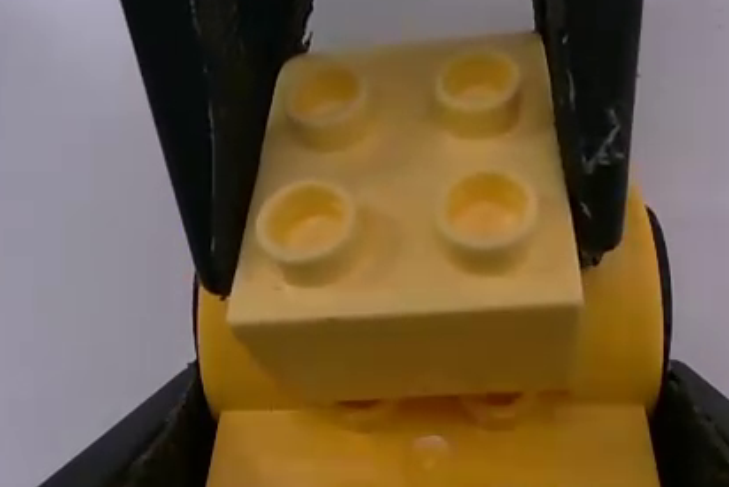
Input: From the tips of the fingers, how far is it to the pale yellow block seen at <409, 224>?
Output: Roughly 3.9cm
